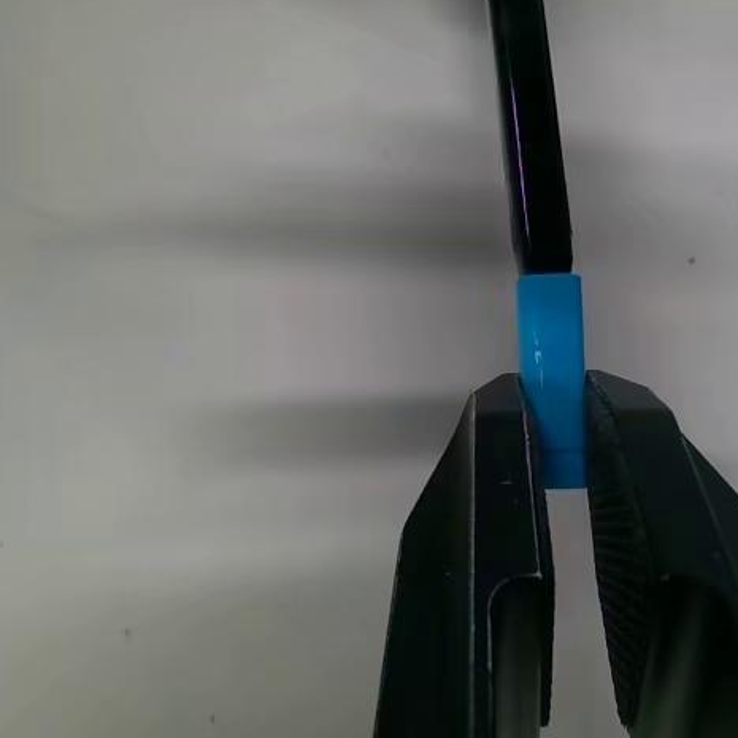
how long is the thing, the small bright blue cap at <549, 359>
A rough figure will do.

3 centimeters.

